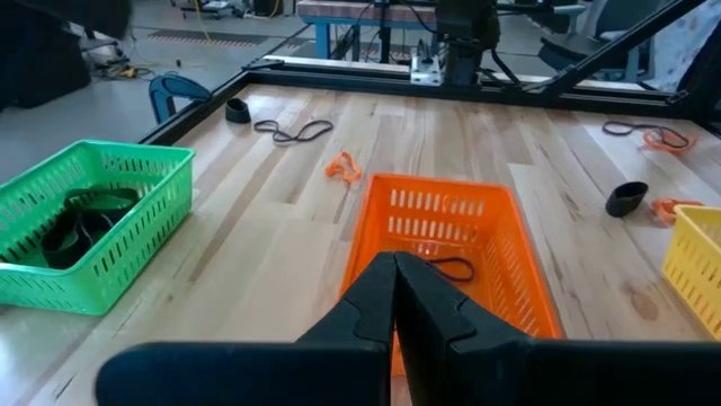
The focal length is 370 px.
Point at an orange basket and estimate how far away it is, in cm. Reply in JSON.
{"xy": [451, 243], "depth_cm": 30.9}
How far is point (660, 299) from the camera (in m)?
0.273
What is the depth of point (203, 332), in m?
0.237
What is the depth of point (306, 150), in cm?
44.8
